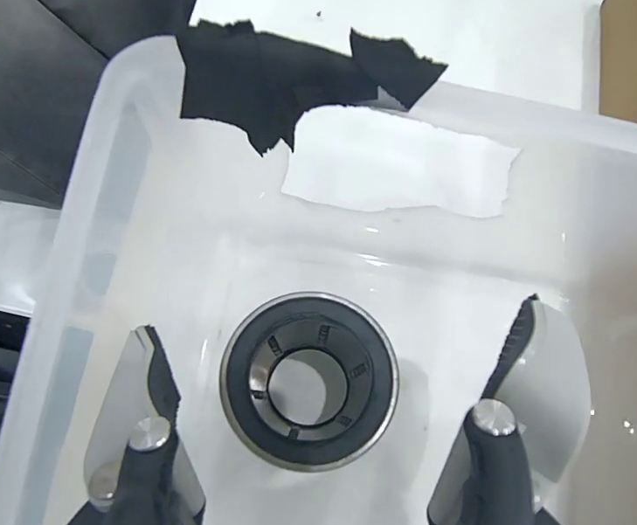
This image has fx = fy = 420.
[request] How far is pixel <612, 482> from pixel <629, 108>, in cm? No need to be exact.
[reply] They're about 17cm apart.
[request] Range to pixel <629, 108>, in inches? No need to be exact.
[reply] The depth is 8in.
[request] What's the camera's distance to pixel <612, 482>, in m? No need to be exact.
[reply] Roughly 0.14m from the viewpoint.
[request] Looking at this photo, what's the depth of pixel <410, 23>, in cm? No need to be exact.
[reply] Its depth is about 25cm.
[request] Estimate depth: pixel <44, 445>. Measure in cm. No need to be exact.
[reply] I'd estimate 9cm.
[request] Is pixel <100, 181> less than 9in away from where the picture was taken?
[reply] yes
